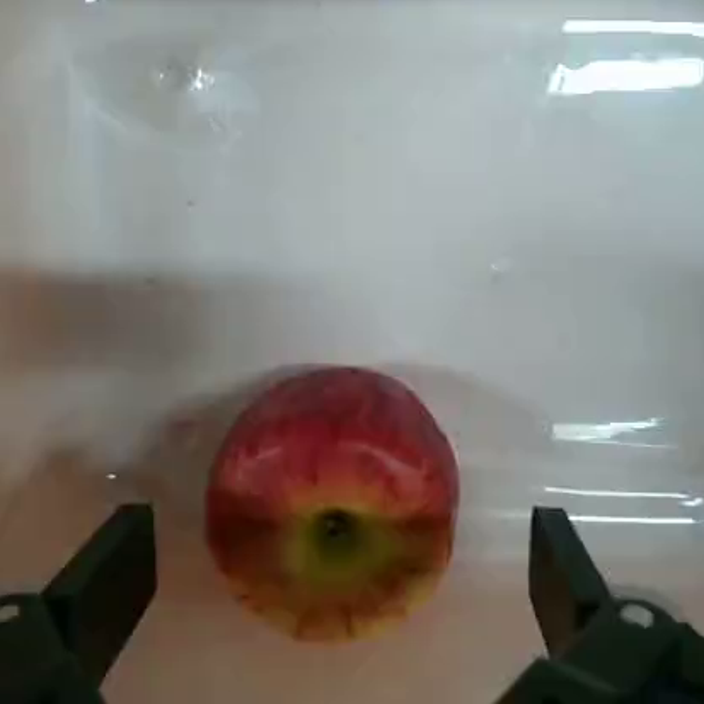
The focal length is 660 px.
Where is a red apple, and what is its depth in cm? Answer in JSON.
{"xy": [334, 474], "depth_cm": 15.7}
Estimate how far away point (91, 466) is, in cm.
22.4
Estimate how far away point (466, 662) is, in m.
0.231
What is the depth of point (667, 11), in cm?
19.1
